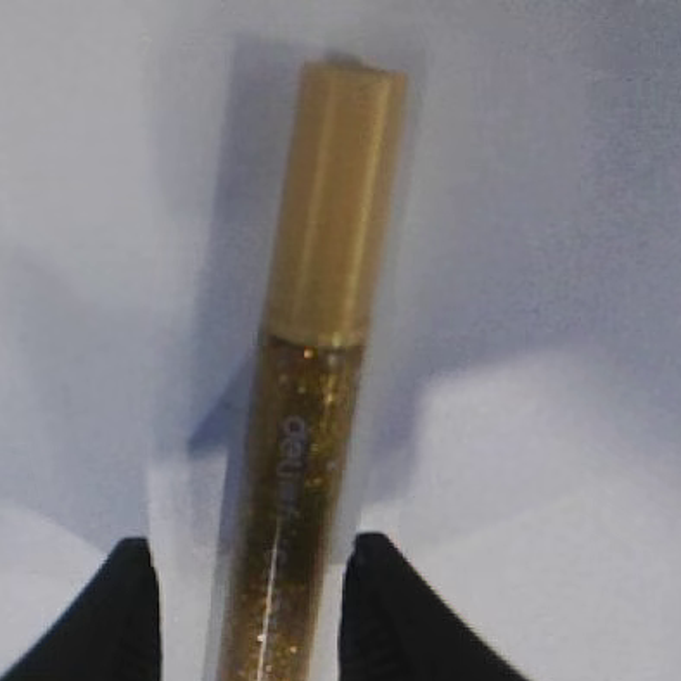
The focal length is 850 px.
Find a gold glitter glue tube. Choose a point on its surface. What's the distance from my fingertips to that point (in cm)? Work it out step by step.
Where the fingertips would meet: pixel (244, 561), depth ≈ 12.1 cm
Gold glitter glue tube: pixel (294, 517), depth ≈ 12.0 cm
Forward = object depth - fingertip depth = 12.0 - 12.1 = -0.1 cm
Right of the fingertips ≈ 0.7 cm
Down from the fingertips ≈ -0.6 cm
Total distance = sqrt(forward^2 + right^2 + down^2) = sqrt((-0.1)^2 + 0.7^2 + (-0.6)^2) = 0.9 cm
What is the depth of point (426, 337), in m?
0.118
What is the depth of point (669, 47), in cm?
10.1
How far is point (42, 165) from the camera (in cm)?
11.1
